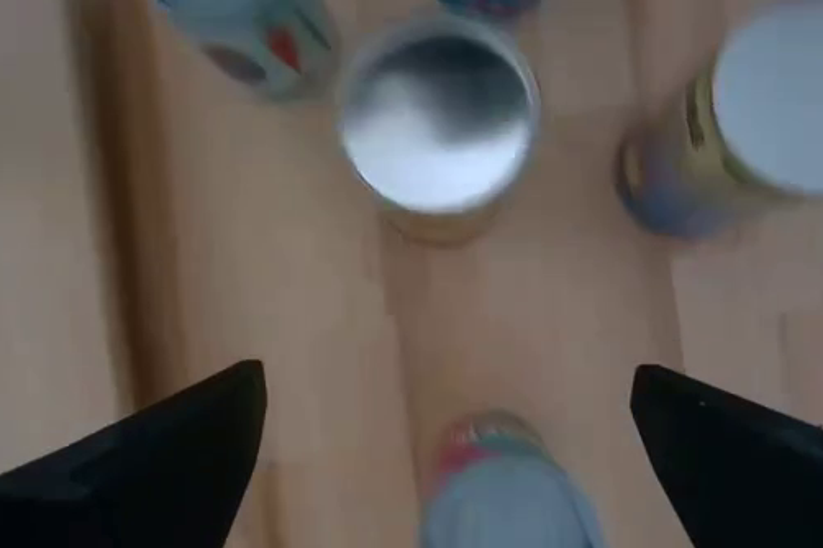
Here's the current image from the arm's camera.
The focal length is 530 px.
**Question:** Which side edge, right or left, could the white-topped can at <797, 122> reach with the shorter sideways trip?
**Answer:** Right

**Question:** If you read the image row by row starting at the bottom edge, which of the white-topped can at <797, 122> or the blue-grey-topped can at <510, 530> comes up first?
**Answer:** The blue-grey-topped can

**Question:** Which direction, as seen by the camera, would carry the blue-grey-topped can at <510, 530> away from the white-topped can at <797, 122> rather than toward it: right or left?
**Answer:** Left

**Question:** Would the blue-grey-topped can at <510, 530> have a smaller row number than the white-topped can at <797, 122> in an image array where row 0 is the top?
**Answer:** No

